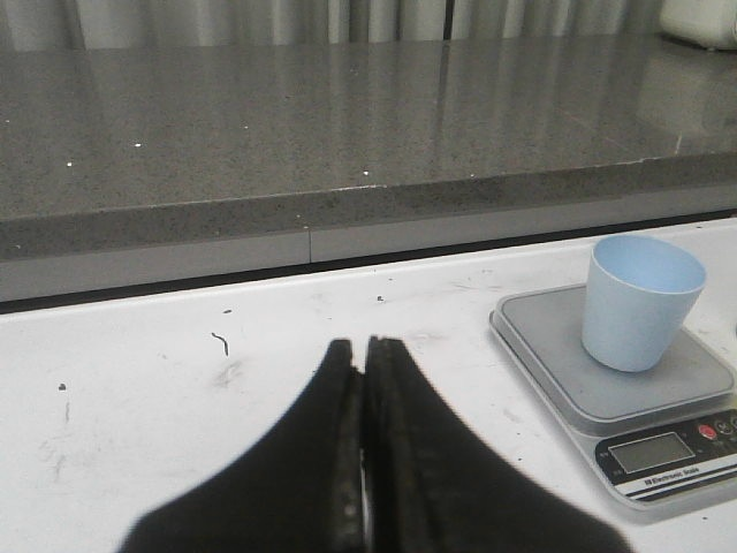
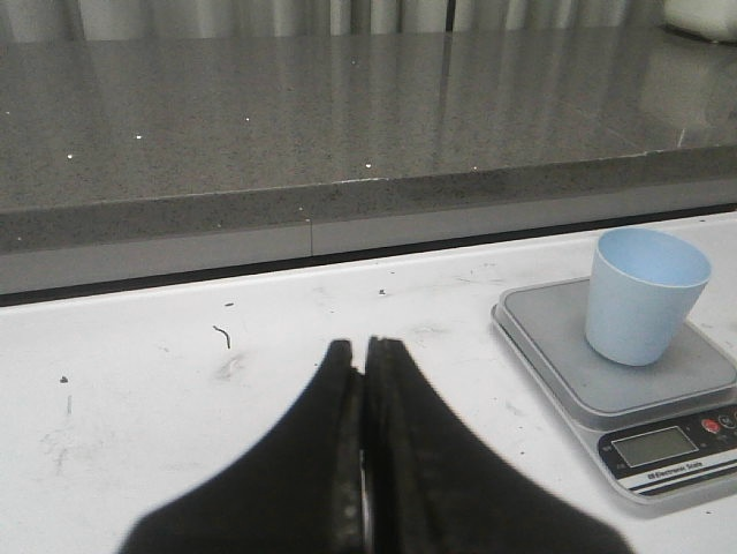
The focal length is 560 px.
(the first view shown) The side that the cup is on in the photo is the right.
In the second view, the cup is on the right.
